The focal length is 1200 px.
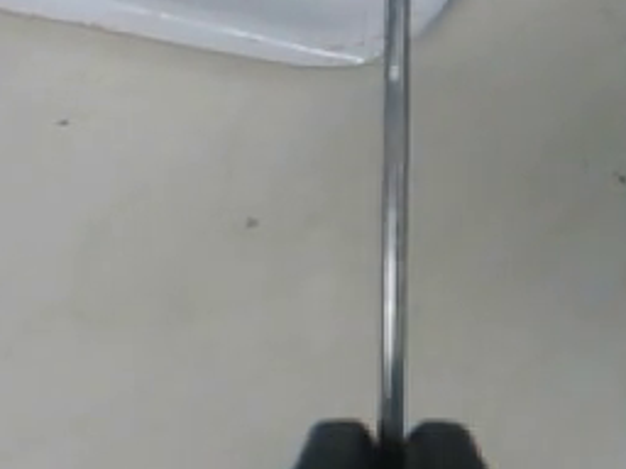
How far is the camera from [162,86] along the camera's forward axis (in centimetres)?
22.3

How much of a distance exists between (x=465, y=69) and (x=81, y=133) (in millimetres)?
81

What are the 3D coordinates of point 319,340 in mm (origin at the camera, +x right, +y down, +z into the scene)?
(1, 21, 235)

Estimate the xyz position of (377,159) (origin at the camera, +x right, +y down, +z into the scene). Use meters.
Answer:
(0.013, -0.015, 0.240)

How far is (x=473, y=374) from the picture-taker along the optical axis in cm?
24.7

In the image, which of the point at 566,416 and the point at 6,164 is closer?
the point at 6,164

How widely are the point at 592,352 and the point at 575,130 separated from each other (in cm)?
4.8

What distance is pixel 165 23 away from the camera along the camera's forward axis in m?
0.218

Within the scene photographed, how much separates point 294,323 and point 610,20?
9.9cm

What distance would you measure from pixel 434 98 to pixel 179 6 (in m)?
0.057

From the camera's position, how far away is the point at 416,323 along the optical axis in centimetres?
24.3

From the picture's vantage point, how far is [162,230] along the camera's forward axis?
8.78 inches

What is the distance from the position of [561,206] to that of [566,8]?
0.043m

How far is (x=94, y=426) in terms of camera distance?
8.57 inches

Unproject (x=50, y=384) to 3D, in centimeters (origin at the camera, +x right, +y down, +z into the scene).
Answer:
(-4.6, 2.6, 21.5)

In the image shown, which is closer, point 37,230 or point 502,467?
point 37,230

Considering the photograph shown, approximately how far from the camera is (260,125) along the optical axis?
0.231 m

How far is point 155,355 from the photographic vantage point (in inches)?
8.75

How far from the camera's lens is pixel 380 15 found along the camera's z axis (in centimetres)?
23.7

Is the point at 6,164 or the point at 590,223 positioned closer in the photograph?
the point at 6,164
